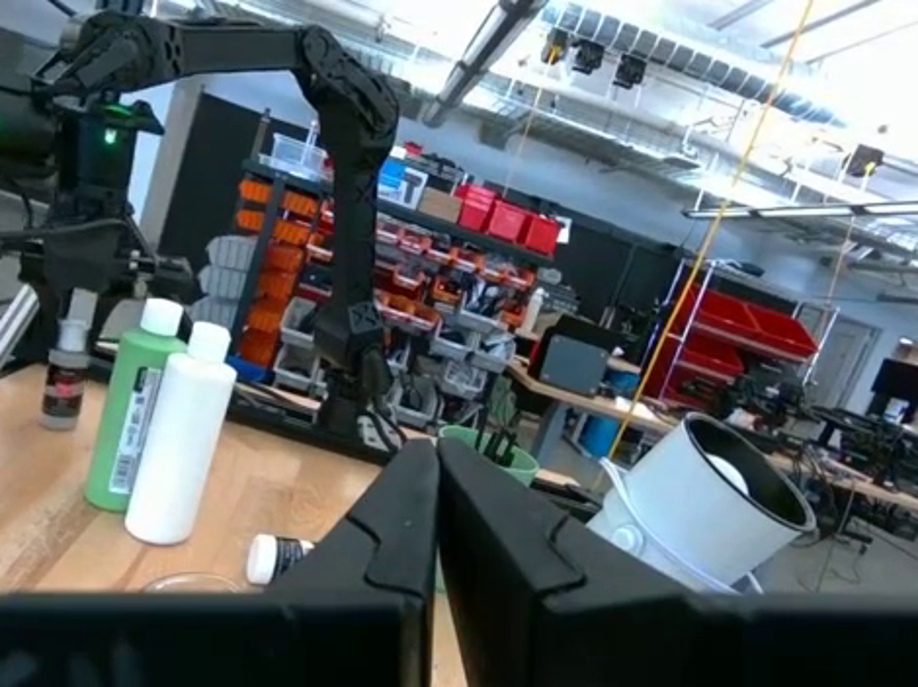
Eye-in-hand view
End to end, the larger white bottle at (196, 389) spans about 166 millimetres.
The estimated width of the larger white bottle at (196, 389) is 48 millimetres.
The estimated depth of the larger white bottle at (196, 389) from the camera is 436 millimetres.
The distance from the camera to the small bottle at (147, 342) is 458 millimetres.
